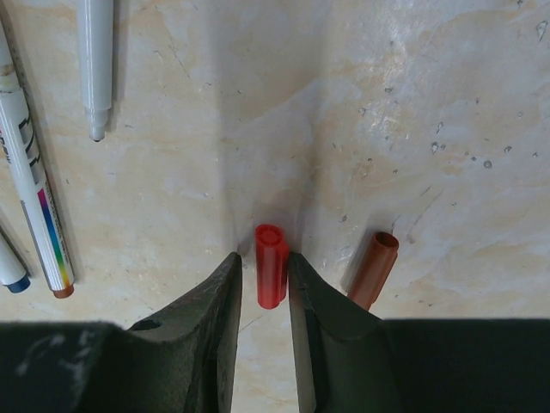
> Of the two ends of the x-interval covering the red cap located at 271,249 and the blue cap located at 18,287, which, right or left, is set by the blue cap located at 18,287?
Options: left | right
left
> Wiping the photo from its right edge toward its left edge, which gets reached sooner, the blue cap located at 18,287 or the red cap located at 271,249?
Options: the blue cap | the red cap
the red cap
